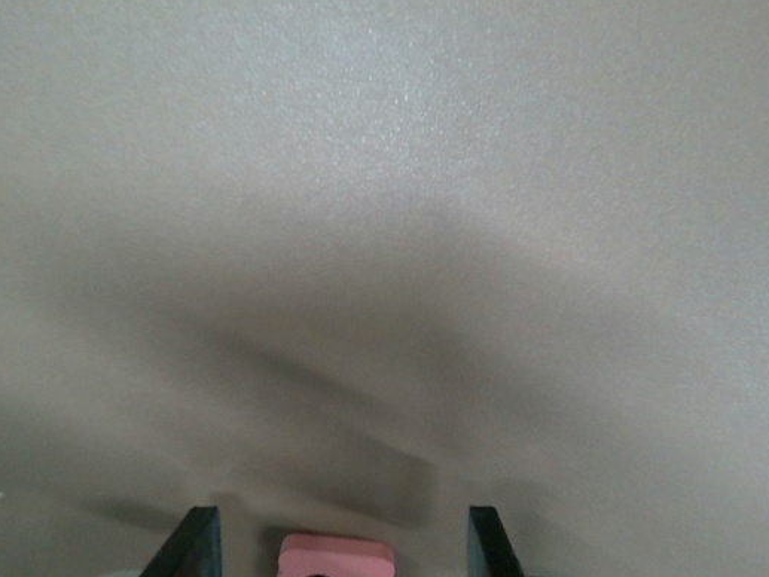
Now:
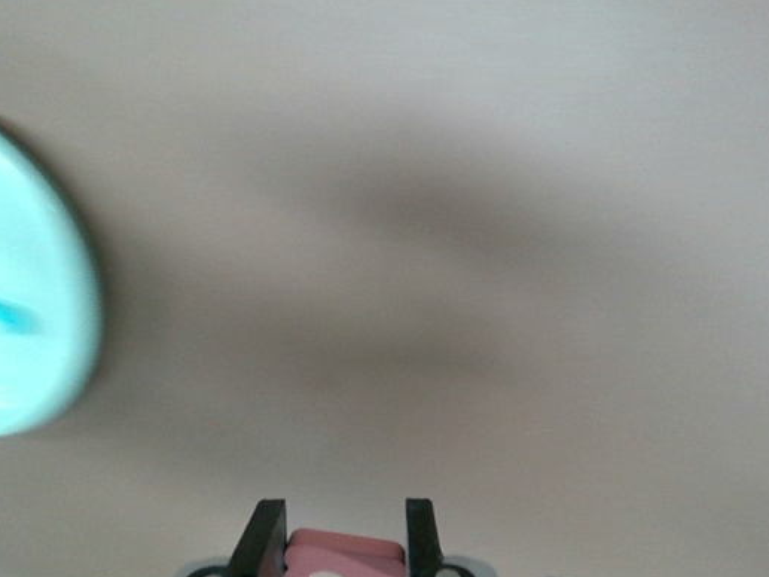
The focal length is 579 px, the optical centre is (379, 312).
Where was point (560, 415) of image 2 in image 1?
[54, 467]
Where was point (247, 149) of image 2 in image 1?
out of view
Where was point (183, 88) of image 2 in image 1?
out of view
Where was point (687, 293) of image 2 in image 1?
[263, 231]
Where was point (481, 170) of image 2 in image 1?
out of view
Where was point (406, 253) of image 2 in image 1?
out of view
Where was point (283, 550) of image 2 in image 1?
on the gripper
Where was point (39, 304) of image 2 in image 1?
out of view
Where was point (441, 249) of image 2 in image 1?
out of view
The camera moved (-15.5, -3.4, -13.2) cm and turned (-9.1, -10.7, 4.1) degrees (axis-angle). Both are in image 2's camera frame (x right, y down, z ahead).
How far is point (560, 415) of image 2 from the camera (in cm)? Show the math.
In image 1: (54, 467)
Lens distortion: small
With the camera's turn undone = (54, 467) rotated by (9.1, 10.7, -4.1) degrees = (199, 380)
Parallax in x = 199 - 560 = -361 px
Pixels from centre = 199 - 379 = -180 px
Depth = (focal length * move right - pixels from centre * move ahead) / parallax = (579 * (-15.5) - (-180) * (-13.2)) / (-361) = (-8974.5 - 2376) / (-361) = -11350.5 / (-361) = 31.4 cm
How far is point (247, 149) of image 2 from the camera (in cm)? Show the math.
In image 1: out of view, so can't triangulate
Estimated depth ≈ 28.3 cm
